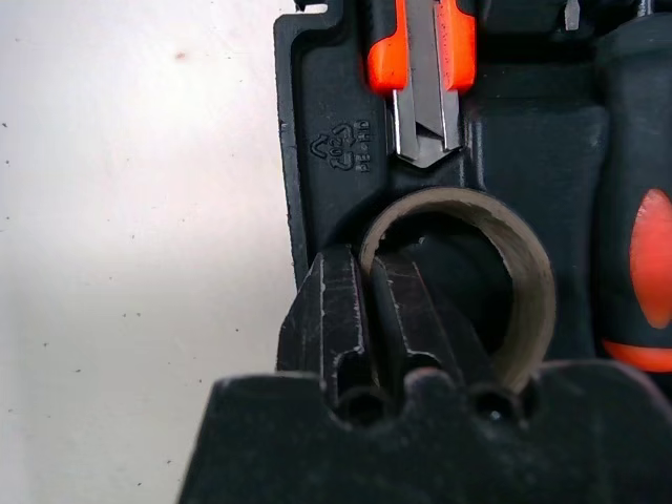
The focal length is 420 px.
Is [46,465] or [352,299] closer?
[352,299]

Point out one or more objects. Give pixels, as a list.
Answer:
- grey-tan tape ring (530, 285)

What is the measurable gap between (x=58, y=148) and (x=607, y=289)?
0.537 ft

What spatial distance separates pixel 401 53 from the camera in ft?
0.351

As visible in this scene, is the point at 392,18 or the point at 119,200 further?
the point at 119,200

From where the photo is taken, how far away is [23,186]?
0.129m

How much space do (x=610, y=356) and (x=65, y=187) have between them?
0.165 metres

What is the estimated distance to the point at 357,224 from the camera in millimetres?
111

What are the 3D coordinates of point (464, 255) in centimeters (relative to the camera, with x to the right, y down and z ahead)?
(3.7, 0.2, 11.7)

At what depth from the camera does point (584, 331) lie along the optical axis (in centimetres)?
10.9

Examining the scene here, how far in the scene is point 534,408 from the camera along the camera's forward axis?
5.6 centimetres

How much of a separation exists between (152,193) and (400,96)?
79 millimetres

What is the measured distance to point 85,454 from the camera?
128 mm

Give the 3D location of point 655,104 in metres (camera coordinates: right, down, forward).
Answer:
(0.081, -0.036, 0.105)

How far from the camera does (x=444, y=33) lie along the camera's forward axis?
111 millimetres

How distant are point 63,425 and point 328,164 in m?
0.114

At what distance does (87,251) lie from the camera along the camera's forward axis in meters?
0.128

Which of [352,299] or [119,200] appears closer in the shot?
[352,299]
